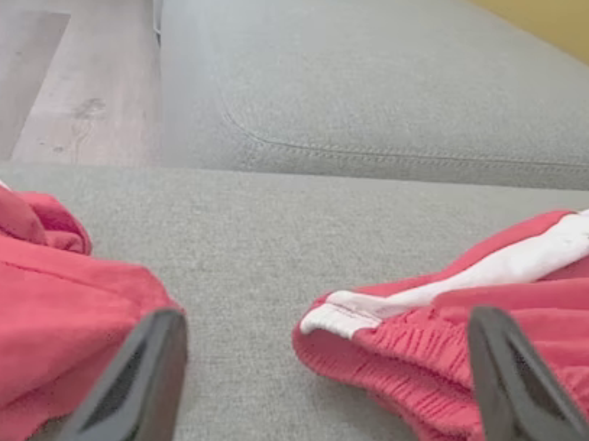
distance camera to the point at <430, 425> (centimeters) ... 20.3
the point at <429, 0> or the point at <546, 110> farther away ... point at <429, 0>
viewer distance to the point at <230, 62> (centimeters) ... 75.2
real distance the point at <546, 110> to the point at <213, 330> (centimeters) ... 53.6
